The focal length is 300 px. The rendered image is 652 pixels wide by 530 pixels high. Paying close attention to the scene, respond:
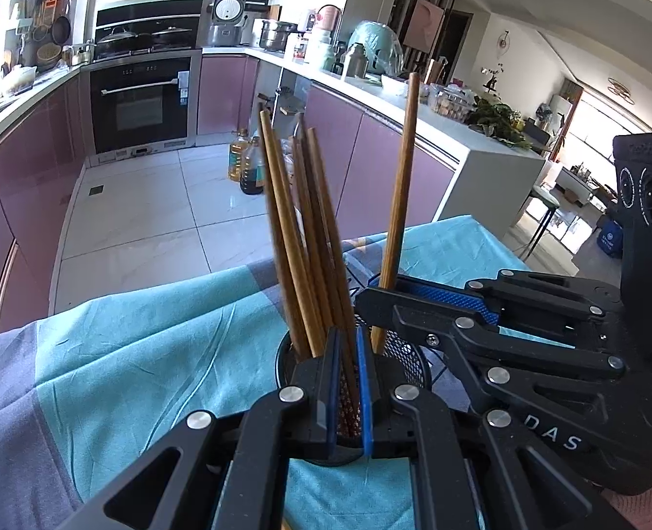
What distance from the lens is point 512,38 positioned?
9.616 ft

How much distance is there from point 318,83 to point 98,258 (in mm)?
1316

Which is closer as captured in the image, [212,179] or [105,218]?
[105,218]

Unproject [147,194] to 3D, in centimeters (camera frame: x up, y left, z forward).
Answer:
(42.7, 111.2, 158.2)

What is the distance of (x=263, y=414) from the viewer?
7.0cm

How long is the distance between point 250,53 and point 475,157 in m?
1.776

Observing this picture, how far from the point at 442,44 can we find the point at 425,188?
12.046 feet

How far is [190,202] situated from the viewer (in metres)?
1.605

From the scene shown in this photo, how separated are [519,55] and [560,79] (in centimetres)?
177.0

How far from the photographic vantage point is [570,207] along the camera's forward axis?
3.207 metres

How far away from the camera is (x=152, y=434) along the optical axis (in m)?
0.187

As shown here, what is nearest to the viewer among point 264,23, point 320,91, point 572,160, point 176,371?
point 176,371

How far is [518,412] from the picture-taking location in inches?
2.70

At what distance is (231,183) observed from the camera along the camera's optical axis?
1.812 meters

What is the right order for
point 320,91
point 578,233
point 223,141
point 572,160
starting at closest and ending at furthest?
1. point 320,91
2. point 223,141
3. point 578,233
4. point 572,160

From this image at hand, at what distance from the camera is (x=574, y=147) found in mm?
3771

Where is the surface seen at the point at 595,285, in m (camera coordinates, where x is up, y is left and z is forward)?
(-0.012, -0.139, 0.108)

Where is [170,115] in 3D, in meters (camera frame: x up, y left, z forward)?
(1.094, 1.176, 1.799)

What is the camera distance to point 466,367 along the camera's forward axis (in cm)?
9.2

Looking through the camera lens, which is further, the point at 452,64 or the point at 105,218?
the point at 452,64

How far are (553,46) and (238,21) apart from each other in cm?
478.5

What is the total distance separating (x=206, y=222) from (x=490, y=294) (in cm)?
157.6
